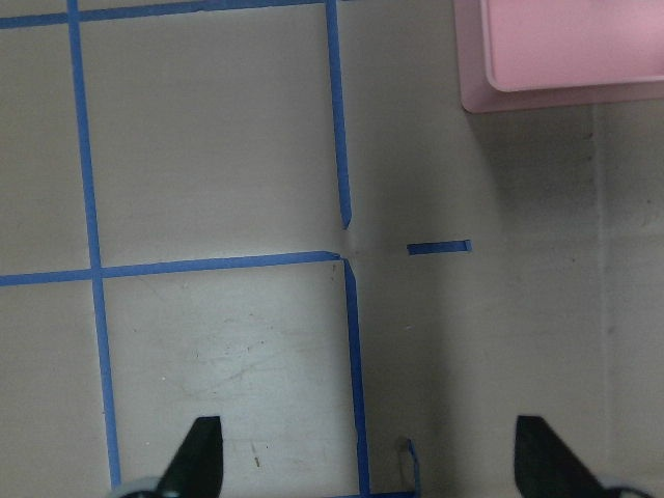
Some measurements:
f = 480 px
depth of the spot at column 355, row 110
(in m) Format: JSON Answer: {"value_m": 0.451}
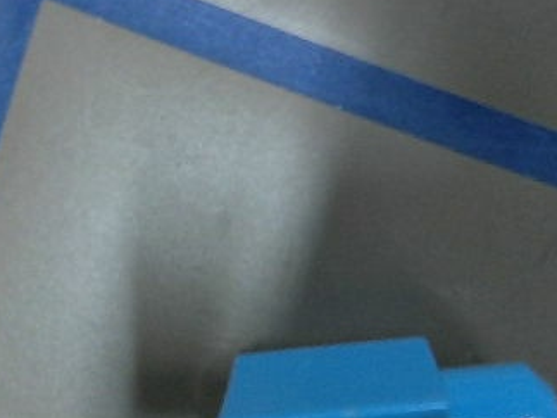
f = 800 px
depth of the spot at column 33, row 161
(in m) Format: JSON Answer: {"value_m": 0.153}
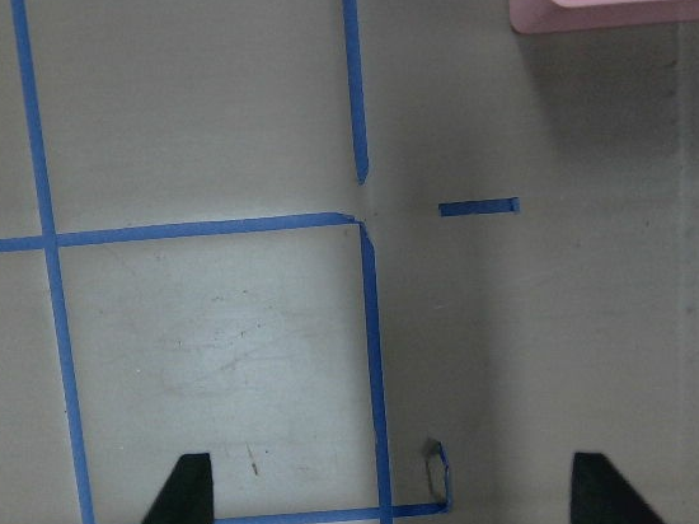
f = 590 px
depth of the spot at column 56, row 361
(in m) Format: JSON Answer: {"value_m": 0.462}
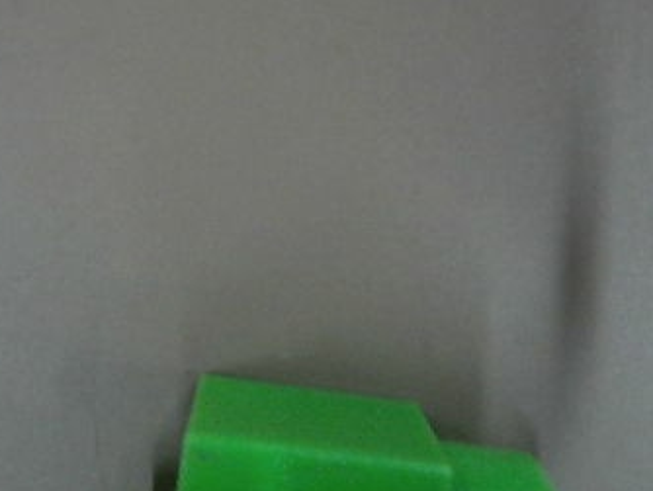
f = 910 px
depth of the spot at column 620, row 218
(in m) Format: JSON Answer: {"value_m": 0.158}
